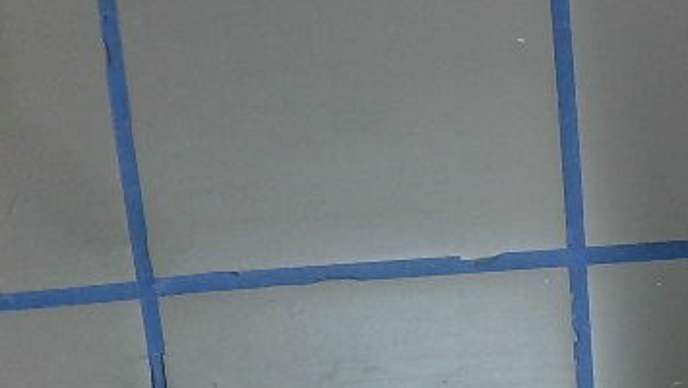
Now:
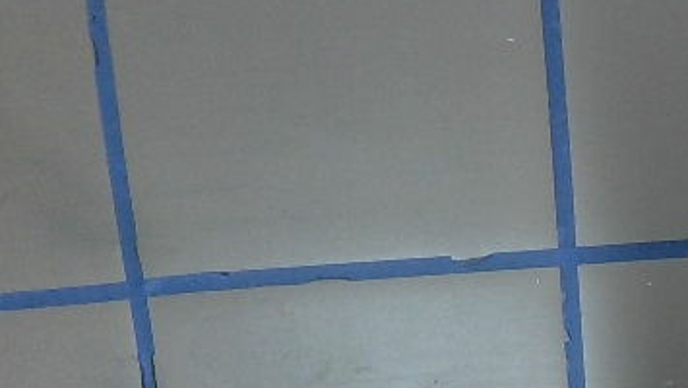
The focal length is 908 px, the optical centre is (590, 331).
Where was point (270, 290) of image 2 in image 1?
[280, 289]
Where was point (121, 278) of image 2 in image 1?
[131, 277]
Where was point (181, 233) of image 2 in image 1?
[191, 233]
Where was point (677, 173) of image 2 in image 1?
[686, 173]
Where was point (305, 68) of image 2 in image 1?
[315, 68]
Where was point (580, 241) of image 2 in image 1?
[589, 241]
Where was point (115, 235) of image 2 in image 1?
[126, 234]
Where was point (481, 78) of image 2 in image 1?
[491, 78]
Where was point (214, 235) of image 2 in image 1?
[224, 235]
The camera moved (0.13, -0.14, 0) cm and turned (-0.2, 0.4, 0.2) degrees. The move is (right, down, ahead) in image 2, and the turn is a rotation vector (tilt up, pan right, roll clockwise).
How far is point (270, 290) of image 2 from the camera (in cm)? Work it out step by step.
Same point in image 1: (280, 289)
Lens distortion: small
Corrected for the turn = (280, 289) rotated by (0.2, -0.4, -0.2) degrees = (273, 287)
Parallax in x = 273 - 270 = 3 px, too small to triangulate
Depth ≈ 51.0 cm
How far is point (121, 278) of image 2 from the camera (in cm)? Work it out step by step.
Same point in image 1: (131, 277)
Lens distortion: small
Corrected for the turn = (131, 277) rotated by (0.2, -0.4, -0.2) degrees = (123, 275)
Parallax in y = 275 - 278 = -3 px, too small to triangulate
Depth ≈ 51.1 cm
